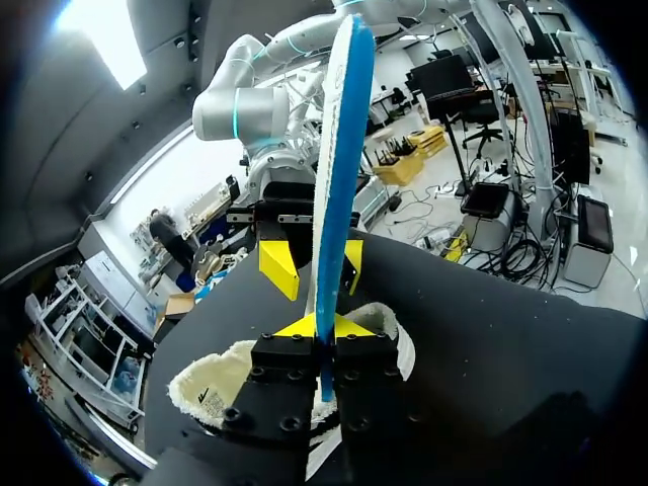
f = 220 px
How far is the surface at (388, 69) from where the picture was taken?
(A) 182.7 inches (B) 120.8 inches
(A)

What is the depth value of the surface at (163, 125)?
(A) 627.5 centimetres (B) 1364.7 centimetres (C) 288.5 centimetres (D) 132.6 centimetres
(C)

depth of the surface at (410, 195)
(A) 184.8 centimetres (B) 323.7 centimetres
(A)

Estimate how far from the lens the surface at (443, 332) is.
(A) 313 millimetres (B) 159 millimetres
(B)

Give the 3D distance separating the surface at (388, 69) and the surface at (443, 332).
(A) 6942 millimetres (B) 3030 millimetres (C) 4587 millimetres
(A)

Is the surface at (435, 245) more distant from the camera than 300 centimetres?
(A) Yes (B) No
(B)

